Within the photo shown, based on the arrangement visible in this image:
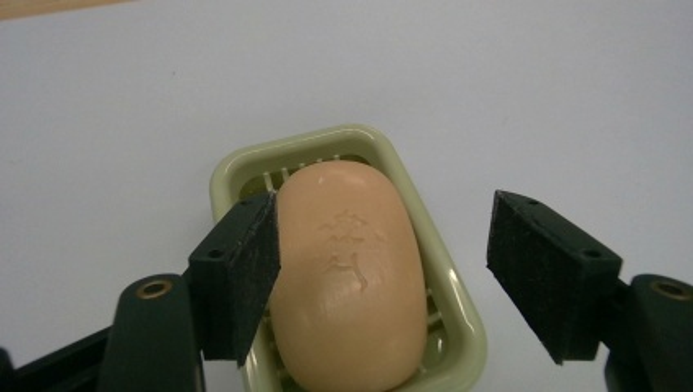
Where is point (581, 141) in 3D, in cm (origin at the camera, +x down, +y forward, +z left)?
(-3.4, 21.4, -14.3)

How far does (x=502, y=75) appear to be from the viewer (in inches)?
9.48

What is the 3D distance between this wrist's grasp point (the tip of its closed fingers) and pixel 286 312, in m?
0.043

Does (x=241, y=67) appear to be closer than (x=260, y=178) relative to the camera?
No

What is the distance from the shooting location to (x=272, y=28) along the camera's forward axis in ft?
0.835

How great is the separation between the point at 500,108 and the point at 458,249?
0.345ft

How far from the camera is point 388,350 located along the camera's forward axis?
0.373ft

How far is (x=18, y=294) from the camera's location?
0.154m

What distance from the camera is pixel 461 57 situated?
0.813 feet

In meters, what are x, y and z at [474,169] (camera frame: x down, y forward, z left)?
(-0.015, 0.200, -0.072)

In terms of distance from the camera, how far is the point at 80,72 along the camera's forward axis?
0.735 feet

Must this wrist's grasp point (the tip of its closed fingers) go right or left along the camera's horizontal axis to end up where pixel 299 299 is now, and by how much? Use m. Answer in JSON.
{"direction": "left", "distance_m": 0.025}

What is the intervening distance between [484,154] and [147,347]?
194mm

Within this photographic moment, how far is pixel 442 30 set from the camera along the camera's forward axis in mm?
263

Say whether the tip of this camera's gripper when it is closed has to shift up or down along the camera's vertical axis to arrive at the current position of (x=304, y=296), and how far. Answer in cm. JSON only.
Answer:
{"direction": "down", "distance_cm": 2.6}

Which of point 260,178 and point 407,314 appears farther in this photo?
point 260,178

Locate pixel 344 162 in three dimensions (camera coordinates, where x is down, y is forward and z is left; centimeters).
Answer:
(-1.4, 14.8, 0.1)

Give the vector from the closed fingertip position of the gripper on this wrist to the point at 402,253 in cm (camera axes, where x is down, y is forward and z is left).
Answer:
(1.3, 1.3, -1.0)

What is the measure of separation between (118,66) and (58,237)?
0.397 ft

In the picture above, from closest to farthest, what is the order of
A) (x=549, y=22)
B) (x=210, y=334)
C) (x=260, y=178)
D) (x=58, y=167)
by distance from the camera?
(x=210, y=334) < (x=260, y=178) < (x=58, y=167) < (x=549, y=22)

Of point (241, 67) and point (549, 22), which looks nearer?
point (241, 67)

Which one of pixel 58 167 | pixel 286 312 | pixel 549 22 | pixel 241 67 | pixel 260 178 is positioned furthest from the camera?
pixel 549 22

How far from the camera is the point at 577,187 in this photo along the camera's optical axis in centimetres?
19.7

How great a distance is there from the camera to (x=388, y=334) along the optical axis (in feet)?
0.375

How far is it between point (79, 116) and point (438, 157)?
0.691 ft

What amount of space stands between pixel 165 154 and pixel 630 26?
350mm
